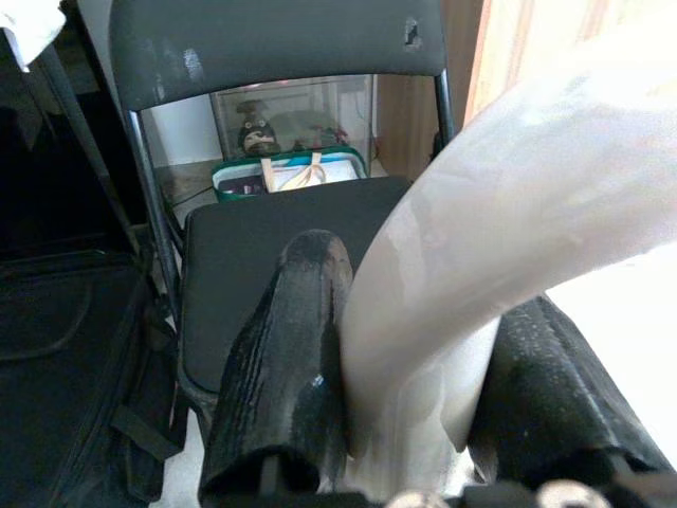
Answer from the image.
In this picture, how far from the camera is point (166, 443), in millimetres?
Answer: ~763 mm
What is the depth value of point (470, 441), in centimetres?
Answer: ~6.7 cm
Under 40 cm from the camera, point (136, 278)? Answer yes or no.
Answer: no
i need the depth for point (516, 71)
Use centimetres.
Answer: ~87.6 cm
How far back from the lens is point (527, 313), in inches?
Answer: ~2.5 in
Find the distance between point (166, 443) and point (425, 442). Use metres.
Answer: ~0.837 m
